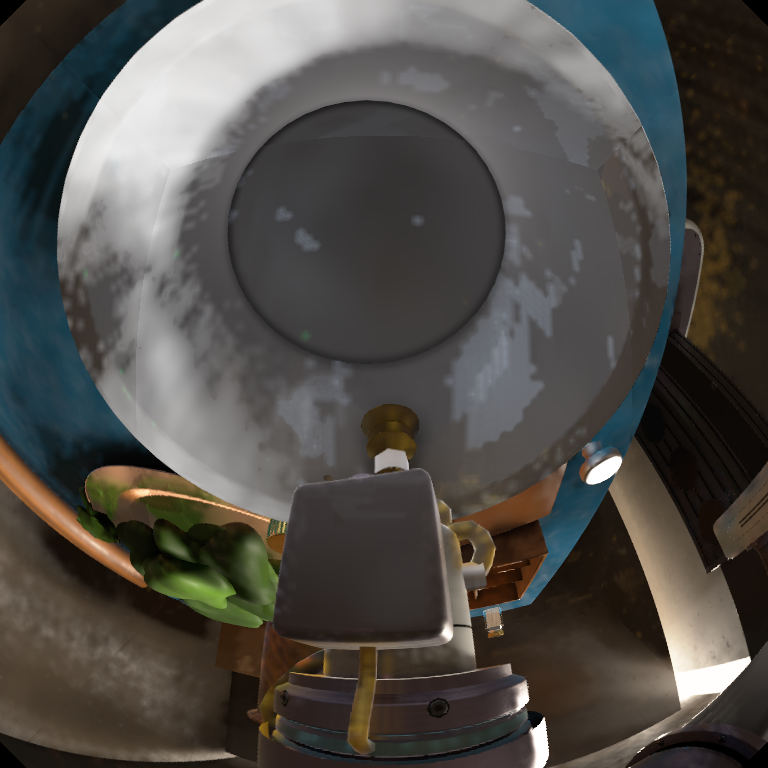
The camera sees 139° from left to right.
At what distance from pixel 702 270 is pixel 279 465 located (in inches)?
55.28

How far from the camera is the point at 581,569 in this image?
1.272m

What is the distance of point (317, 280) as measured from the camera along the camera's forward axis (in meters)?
0.173

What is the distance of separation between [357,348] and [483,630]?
1689 millimetres

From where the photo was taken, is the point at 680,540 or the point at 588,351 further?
the point at 680,540

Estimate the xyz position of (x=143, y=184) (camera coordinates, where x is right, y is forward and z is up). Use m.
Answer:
(-0.074, 0.063, 0.061)

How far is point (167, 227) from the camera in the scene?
9.2 cm

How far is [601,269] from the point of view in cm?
7.9

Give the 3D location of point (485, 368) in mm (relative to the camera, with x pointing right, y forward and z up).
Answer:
(52, 155, 8)

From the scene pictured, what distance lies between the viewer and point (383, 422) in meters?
0.123

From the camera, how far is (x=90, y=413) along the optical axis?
24.4 cm

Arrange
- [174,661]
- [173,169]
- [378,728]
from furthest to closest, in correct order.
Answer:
[174,661]
[173,169]
[378,728]

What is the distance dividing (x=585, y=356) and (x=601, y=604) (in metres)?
1.843

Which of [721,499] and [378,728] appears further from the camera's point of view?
[721,499]

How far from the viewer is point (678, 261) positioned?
15.7 centimetres

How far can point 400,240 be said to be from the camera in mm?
160

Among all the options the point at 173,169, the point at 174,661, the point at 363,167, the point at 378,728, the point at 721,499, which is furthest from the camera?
the point at 174,661

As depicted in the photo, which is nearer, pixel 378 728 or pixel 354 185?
pixel 378 728

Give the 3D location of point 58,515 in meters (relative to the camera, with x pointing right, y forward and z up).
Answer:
(-0.681, 0.365, -0.275)

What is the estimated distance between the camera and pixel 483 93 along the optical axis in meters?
0.066

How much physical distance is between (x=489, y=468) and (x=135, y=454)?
373 mm

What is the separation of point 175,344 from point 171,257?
37 mm

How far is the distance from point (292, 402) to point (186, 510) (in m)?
0.325
